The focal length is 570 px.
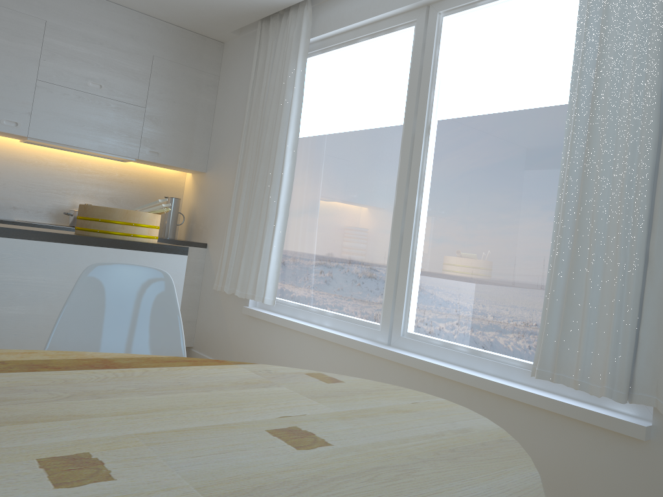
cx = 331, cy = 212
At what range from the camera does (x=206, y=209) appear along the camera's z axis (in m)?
4.84

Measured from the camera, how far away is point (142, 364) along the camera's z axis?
4.01ft

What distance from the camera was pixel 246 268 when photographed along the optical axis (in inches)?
157

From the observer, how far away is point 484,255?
2763 mm

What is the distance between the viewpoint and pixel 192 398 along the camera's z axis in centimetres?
101

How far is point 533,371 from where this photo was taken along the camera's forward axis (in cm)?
233

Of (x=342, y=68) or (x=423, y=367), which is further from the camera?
(x=342, y=68)

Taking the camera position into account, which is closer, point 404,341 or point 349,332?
point 404,341

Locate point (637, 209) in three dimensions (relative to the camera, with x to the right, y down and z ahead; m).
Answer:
(1.09, -0.01, 2.05)

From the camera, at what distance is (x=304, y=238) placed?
3.88 m

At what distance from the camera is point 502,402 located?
97.6 inches

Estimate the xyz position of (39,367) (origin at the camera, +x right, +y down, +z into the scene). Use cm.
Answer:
(-56, 30, 109)

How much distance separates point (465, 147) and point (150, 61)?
2.85 meters

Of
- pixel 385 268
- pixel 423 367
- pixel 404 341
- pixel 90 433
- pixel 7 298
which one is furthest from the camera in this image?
pixel 385 268

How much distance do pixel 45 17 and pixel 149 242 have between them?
8.18 feet

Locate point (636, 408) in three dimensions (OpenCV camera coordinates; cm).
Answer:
(113, 73, 212)

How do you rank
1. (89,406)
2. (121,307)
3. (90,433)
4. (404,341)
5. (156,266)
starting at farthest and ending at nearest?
(404,341), (156,266), (121,307), (89,406), (90,433)

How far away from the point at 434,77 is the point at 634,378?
1.82 meters

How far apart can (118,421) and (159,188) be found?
444 cm

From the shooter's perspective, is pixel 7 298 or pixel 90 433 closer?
pixel 90 433

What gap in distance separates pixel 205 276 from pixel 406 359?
231cm

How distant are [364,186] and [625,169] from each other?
5.39ft

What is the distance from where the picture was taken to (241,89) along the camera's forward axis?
184 inches
